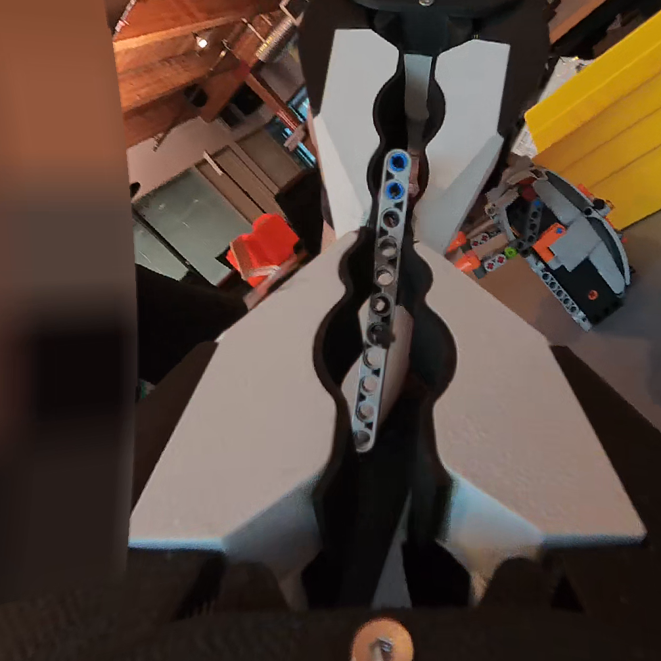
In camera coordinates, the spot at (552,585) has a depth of 6.1 cm.
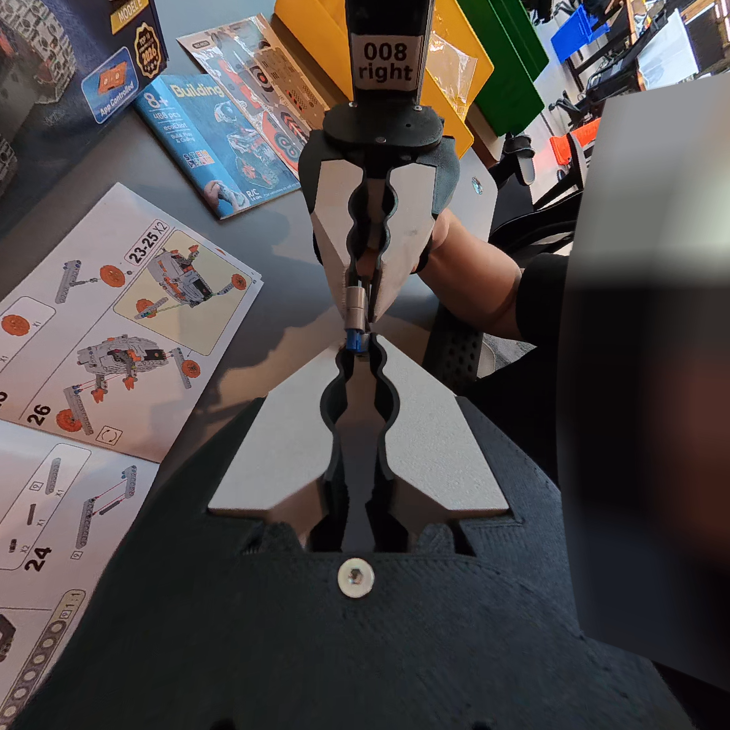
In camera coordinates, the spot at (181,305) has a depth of 25.1 cm.
